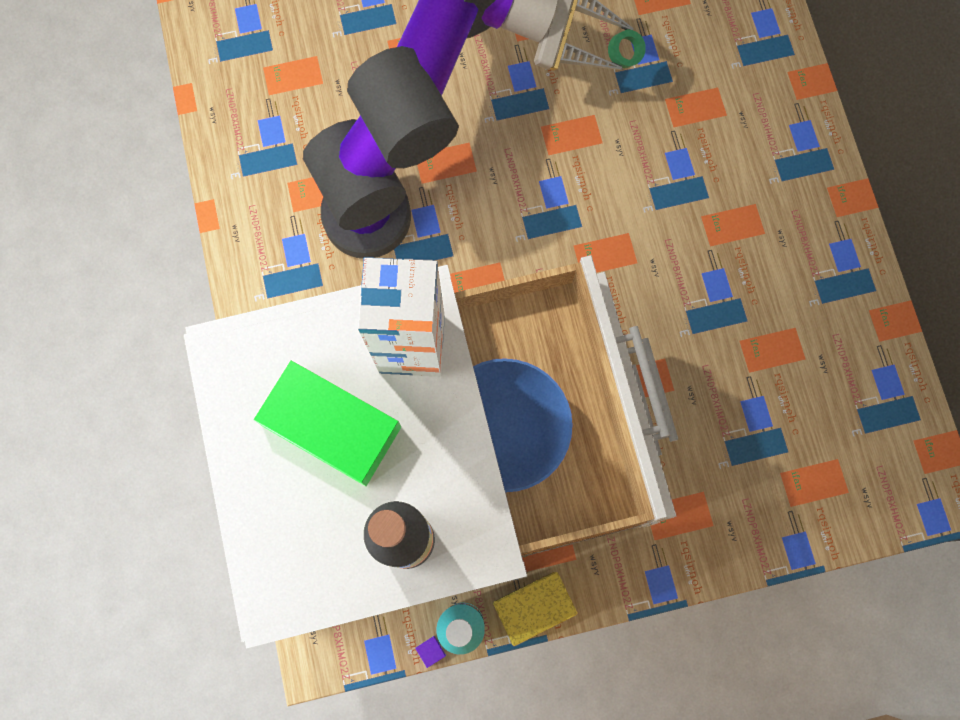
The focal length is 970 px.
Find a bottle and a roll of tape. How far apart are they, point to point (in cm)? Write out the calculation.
Bottle: at (398, 535), depth: about 80.8 cm
Roll of tape: at (637, 44), depth: about 139.9 cm
Offset across the image: about 66.8 cm
Depth offset = 139.9 - 80.8 = 59.1 cm
Distance = sqrt(offset across the image^2 + depth offset^2) = sqrt(66.8^2 + 59.1^2) = 89.2 cm
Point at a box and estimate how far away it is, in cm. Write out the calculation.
Location: (328, 422)
Edge pixels: (272, 390), (384, 454)
Apparent size = sqrt((384 - 272)^2 + (454 - 390)^2) = 129 px
True size: about 13.8 cm
Depth = focal length * true size / apparent size = 970 * 13.8 / 129 = 103.8 cm
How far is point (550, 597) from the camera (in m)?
1.312
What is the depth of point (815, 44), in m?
1.542
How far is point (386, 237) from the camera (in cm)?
143.3
